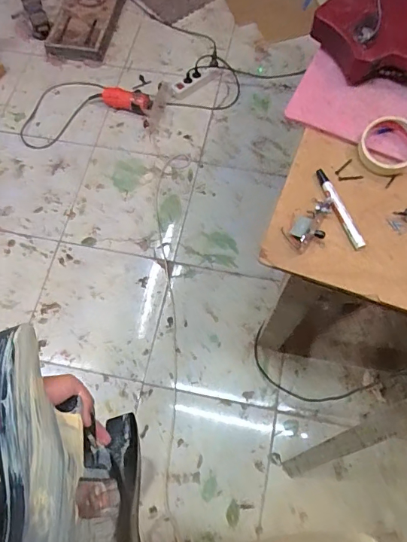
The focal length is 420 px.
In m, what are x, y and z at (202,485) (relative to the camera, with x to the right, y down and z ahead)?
(-0.002, 0.587, 1.146)

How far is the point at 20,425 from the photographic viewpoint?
15.40 inches

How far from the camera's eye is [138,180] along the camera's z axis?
1.51m

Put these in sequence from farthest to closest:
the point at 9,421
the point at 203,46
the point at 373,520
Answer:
the point at 203,46
the point at 373,520
the point at 9,421

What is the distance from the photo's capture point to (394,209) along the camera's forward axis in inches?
25.53

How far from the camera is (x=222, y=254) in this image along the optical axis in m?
1.40

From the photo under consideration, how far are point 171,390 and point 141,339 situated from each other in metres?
0.18

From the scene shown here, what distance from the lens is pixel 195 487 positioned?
1147 millimetres

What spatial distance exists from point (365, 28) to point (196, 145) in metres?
0.88

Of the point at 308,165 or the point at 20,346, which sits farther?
the point at 308,165

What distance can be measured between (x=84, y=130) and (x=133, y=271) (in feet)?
2.01

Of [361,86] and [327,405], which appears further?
[327,405]

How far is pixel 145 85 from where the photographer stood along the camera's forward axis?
66.30 inches

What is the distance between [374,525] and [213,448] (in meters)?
0.45

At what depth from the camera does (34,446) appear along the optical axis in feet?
1.30

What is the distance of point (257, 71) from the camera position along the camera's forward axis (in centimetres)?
168.0

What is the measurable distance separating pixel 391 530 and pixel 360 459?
6.82 inches

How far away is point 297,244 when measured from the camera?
2.055 ft

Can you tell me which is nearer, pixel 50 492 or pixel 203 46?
pixel 50 492

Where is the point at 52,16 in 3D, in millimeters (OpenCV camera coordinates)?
(-617, -1037, 1749)

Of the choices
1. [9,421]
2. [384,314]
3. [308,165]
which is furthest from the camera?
[384,314]

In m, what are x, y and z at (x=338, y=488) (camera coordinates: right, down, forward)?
(0.359, 0.581, 1.110)

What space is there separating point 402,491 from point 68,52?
1.94m
